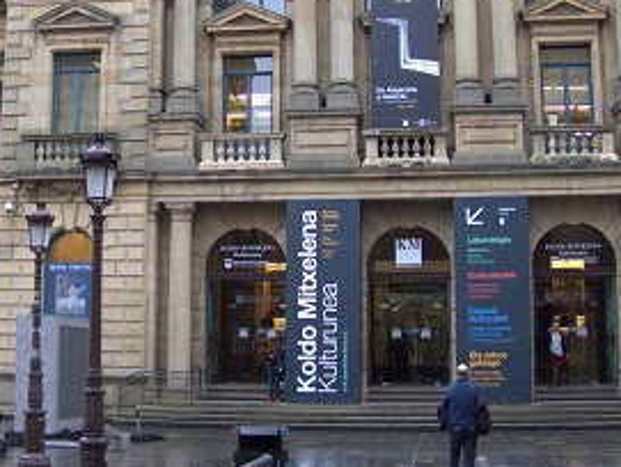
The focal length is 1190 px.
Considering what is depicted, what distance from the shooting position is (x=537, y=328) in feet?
109

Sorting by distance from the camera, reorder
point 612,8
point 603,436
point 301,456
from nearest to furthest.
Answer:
point 301,456, point 603,436, point 612,8

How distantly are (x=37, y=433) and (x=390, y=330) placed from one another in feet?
50.3

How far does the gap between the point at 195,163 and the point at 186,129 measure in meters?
0.99

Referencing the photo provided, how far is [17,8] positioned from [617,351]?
1923 centimetres

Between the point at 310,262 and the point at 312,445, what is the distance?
717cm

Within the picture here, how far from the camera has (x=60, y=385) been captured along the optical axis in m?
25.6

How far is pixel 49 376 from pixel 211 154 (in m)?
9.74

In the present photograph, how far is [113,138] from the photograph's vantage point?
32616 millimetres

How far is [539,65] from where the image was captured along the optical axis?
33.2 metres

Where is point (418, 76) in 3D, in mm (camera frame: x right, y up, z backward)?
(2947, 4307, -32576)

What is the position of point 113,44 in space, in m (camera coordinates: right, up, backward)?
(-5.57, 5.34, -33.09)

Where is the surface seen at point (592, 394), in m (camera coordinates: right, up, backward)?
(7.28, -4.15, -31.76)

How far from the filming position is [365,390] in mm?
32147

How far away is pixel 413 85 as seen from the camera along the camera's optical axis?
32494mm

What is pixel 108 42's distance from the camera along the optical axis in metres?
33.1

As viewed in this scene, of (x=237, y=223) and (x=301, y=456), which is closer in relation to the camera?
(x=301, y=456)

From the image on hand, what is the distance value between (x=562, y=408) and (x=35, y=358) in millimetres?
14785

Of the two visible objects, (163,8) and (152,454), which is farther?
(163,8)

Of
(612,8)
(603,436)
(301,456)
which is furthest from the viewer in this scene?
(612,8)

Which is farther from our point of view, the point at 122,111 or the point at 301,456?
the point at 122,111

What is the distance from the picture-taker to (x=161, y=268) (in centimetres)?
3310

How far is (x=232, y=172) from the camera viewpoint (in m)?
32.3
